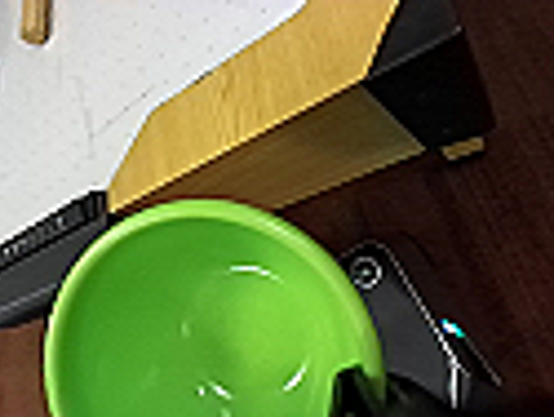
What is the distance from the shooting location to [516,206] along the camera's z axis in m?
0.826

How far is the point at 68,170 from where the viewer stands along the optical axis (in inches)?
15.88

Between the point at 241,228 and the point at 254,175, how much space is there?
0.474ft

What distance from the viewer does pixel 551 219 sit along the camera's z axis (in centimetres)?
78.6

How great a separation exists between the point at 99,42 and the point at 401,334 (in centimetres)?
58.5

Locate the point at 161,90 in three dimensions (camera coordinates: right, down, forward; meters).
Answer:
(-0.092, -0.095, 0.332)

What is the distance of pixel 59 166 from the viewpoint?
16.36 inches

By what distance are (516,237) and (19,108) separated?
891 millimetres

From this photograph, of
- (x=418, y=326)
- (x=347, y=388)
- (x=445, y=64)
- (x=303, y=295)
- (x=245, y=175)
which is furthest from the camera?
(x=418, y=326)

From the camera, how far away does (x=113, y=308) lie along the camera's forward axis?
0.568 ft

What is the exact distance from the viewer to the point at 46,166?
432 mm

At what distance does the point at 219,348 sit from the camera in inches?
6.98

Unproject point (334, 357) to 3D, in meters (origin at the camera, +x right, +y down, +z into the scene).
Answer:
(0.023, 0.058, 0.155)

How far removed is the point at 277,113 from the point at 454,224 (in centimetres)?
78.2

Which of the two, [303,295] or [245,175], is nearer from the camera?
[303,295]

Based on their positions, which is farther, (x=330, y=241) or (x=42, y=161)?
(x=330, y=241)

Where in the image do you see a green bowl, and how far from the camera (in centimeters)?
[206,321], 18.1 centimeters

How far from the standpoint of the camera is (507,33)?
0.876 metres
